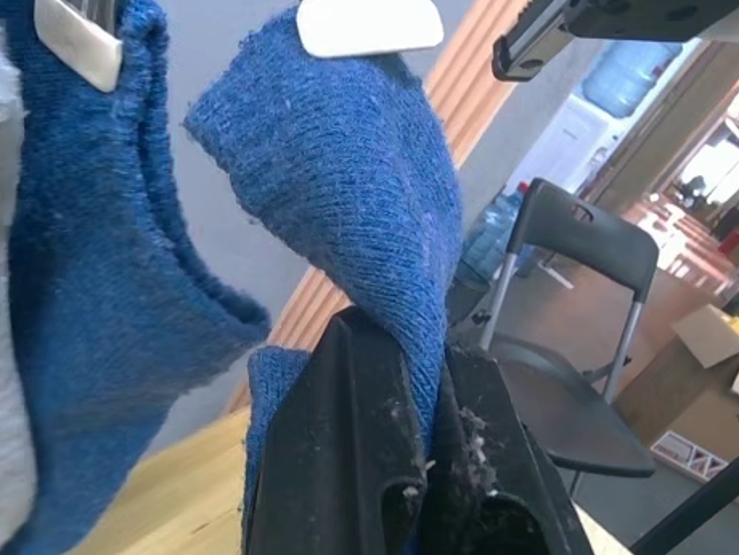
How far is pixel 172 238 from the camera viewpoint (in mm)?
115

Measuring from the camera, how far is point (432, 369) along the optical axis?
74 mm

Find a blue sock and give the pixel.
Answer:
[106,269]

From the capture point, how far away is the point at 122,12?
0.326 ft

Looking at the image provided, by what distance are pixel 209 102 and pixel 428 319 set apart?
0.044m

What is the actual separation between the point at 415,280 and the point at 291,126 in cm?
2.7

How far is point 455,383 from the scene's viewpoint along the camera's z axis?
2.90 inches

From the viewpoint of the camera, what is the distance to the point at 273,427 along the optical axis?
6.9 centimetres

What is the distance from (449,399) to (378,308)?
0.047ft

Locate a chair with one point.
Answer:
(574,319)

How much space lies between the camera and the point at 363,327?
77mm

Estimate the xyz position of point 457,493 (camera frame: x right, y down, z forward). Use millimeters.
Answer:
(9, 22, 64)

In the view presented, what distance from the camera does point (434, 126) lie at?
0.328ft

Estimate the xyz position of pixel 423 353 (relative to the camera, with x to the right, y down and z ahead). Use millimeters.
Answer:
(6, 9, 74)

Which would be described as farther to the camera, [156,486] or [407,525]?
[156,486]

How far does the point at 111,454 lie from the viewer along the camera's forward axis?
0.564ft

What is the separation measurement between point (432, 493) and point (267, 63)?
6.0 centimetres

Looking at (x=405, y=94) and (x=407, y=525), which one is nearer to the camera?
(x=407, y=525)

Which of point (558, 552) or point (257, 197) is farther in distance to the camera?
point (257, 197)
